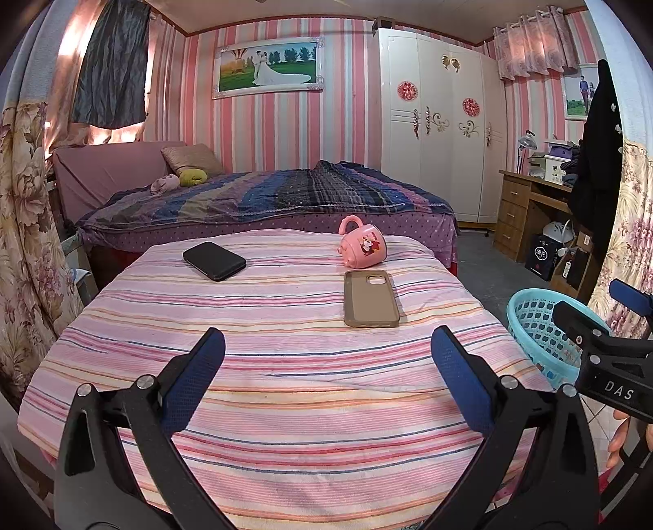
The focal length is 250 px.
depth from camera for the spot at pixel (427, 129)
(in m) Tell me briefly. 2.09 metres, roughly.
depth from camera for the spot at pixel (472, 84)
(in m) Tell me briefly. 1.88 metres, roughly.
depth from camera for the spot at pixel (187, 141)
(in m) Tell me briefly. 2.53 metres, roughly.
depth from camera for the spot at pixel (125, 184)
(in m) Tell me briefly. 1.44 metres, roughly.
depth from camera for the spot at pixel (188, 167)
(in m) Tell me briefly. 2.13 metres, roughly.
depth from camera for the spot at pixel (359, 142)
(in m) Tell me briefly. 2.69 metres, roughly.
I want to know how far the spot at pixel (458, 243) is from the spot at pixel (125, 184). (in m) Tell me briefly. About 2.86 metres apart.
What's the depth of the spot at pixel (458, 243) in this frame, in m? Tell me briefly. Somewhere near 2.06 metres.
